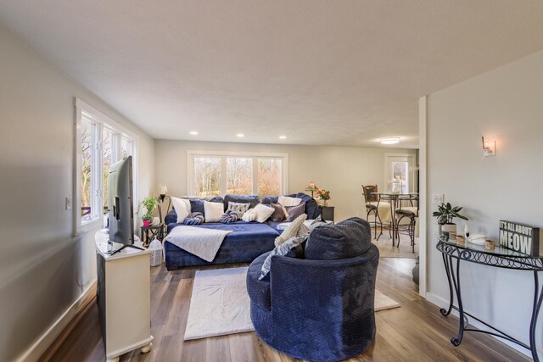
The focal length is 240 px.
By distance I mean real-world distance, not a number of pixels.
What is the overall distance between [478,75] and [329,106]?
4.81 ft

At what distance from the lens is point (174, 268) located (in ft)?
11.6

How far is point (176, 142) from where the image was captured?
18.7ft

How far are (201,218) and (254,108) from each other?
2.45 m

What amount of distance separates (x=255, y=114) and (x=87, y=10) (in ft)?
7.62

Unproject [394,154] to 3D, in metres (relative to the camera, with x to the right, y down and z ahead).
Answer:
(3.69, -0.79, 7.04)

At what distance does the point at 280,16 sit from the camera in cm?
138

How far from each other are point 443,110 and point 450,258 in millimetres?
1542

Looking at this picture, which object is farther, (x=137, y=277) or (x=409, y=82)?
(x=409, y=82)

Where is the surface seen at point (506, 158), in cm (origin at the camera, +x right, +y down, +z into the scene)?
(201, -20, 201)

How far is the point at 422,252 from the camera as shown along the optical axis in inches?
108

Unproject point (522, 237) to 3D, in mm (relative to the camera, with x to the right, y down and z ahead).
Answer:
(1860, 422, 1747)

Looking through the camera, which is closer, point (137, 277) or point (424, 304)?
point (137, 277)

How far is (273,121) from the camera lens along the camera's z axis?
3.91 meters

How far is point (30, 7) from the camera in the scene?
131 centimetres

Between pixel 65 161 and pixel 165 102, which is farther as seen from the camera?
pixel 165 102

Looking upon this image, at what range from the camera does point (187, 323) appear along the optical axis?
86.7 inches

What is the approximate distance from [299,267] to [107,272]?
1.38 meters

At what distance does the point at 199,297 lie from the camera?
2697 mm

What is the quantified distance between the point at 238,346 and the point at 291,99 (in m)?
2.56

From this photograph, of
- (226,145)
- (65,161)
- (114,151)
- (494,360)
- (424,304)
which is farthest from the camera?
(226,145)

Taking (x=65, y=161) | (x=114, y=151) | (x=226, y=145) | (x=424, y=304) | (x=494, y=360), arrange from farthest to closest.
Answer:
(x=226, y=145) > (x=114, y=151) > (x=424, y=304) > (x=65, y=161) > (x=494, y=360)

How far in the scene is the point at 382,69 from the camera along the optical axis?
2.06m
